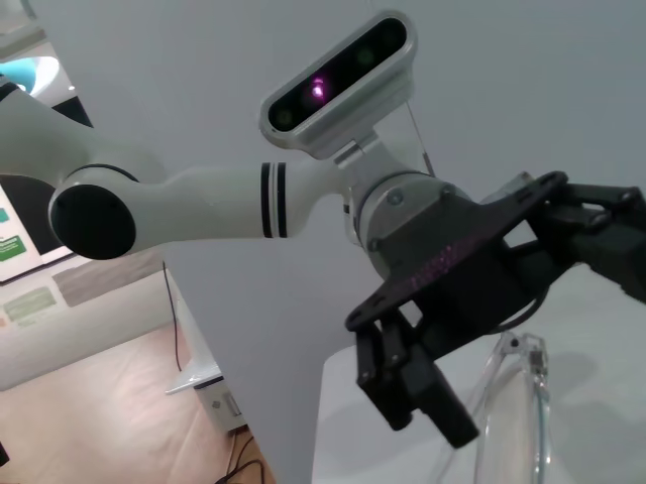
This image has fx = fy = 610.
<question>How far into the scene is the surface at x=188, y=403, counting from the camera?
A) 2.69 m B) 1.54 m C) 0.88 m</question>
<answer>A</answer>
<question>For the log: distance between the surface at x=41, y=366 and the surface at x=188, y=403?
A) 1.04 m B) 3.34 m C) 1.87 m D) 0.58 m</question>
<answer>C</answer>
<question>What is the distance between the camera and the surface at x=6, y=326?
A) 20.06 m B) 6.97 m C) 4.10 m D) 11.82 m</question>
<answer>C</answer>
